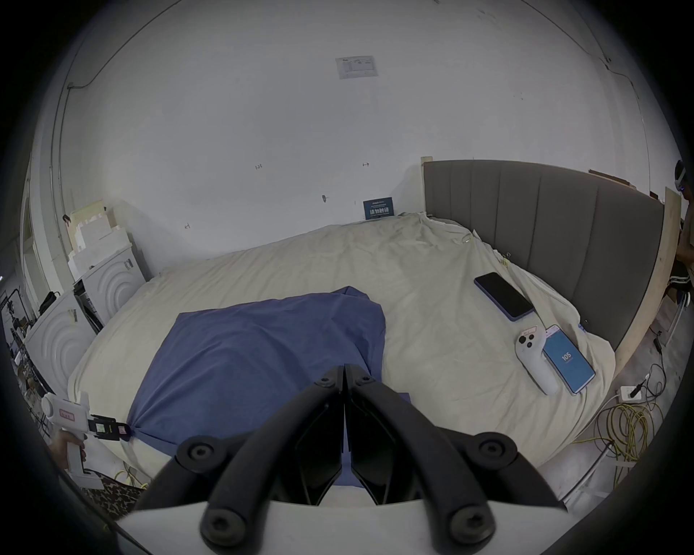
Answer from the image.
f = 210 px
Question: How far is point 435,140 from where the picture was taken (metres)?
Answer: It's roughly 0.991m from the lens.

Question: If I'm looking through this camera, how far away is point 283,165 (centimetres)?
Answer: Maybe 102.6cm.

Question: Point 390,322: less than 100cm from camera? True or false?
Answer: true

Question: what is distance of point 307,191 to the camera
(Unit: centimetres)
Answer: I'd say 111.1cm.

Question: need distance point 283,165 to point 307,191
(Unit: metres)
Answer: It comes to 0.212m.

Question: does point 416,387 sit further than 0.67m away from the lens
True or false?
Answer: false

